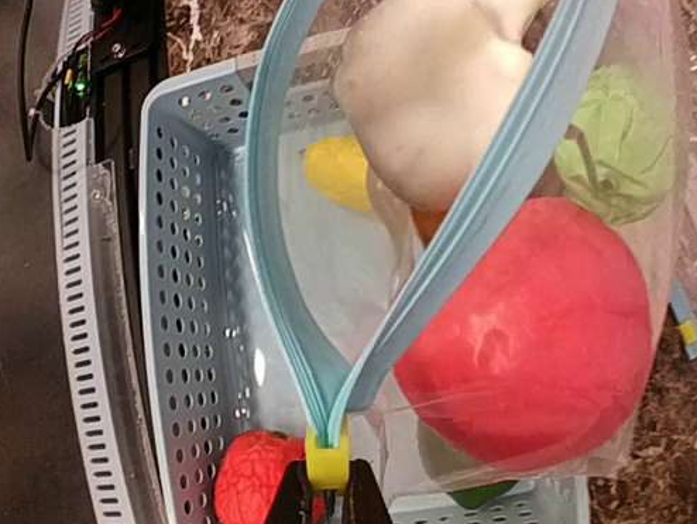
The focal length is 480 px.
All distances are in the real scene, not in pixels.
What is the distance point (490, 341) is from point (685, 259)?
0.260m

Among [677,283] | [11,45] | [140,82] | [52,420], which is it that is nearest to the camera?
[677,283]

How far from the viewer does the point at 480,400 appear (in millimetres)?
108

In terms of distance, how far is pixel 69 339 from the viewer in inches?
13.35

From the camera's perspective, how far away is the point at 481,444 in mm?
111

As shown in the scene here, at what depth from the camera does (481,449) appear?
11.2cm

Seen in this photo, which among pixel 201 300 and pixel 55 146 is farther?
pixel 55 146

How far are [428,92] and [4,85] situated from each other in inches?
20.01

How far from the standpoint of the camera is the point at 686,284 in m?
0.273

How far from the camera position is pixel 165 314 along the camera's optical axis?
25.8 cm

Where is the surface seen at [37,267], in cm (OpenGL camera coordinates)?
(-26.8, -0.8, -35.8)

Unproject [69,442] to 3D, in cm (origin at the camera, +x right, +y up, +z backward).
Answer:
(-21.9, -14.7, -32.3)

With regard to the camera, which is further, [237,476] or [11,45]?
[11,45]

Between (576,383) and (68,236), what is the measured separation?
1.265 feet

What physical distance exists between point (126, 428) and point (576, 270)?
32.3cm

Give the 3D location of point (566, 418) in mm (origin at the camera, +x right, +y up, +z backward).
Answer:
(52, -38, -104)

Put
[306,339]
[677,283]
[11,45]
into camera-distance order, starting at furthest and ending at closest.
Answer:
[11,45], [677,283], [306,339]

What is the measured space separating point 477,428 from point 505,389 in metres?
0.013

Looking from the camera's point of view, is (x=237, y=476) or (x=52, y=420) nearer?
(x=237, y=476)

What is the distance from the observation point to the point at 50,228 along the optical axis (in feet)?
1.190

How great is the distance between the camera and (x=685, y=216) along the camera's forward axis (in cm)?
28.0

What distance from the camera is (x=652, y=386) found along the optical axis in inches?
10.48

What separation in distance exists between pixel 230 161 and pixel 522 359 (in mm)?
285
